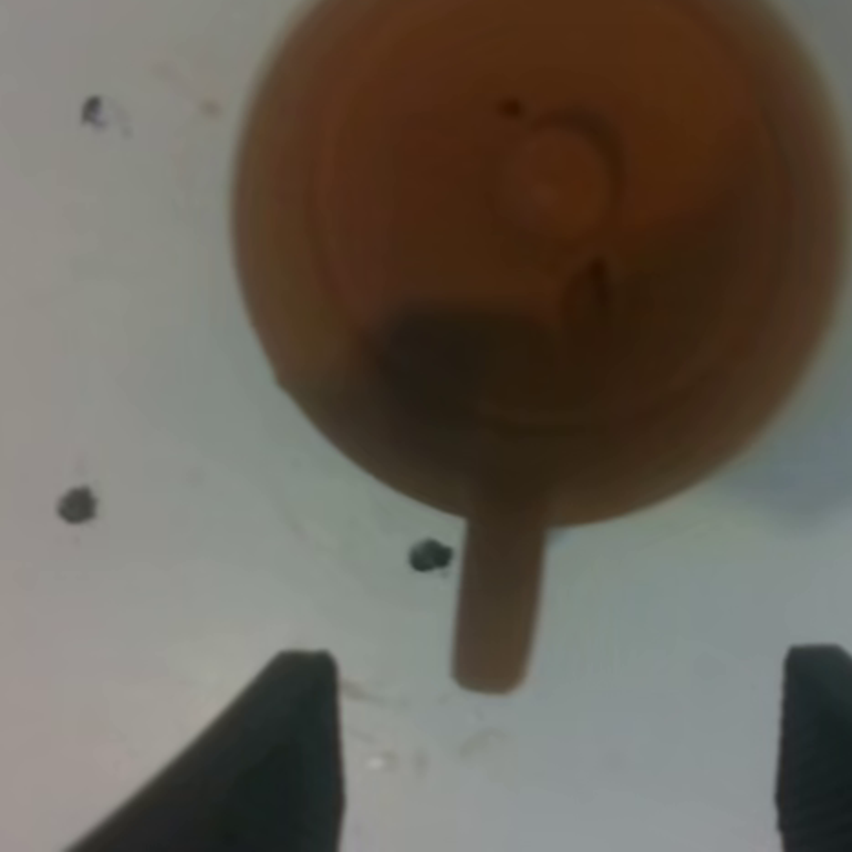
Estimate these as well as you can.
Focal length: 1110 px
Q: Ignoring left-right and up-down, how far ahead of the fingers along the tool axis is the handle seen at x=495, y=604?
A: 8 cm
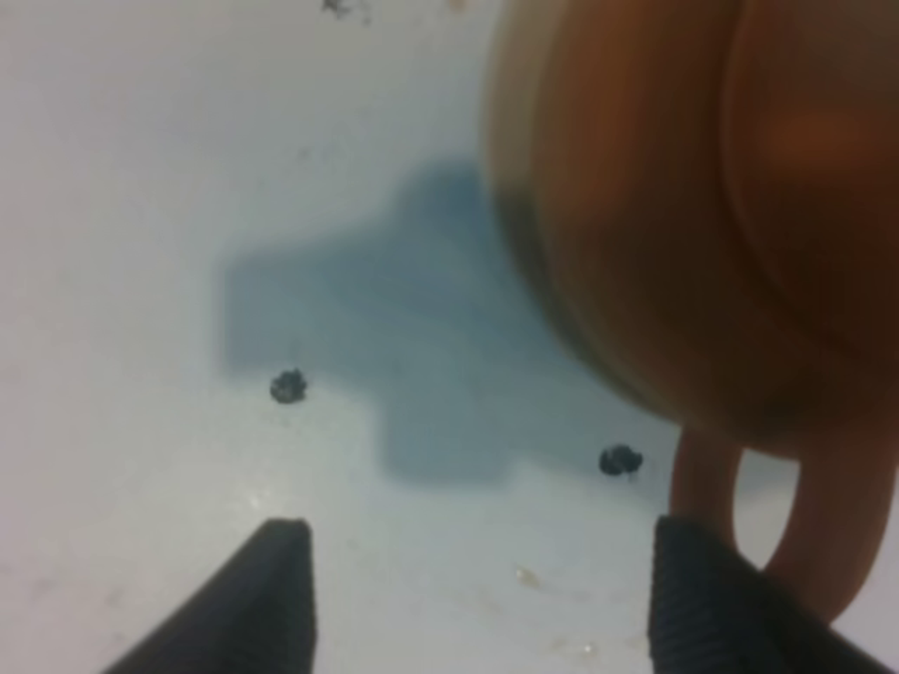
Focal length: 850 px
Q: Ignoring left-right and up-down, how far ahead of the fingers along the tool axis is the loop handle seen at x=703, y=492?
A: 3 cm
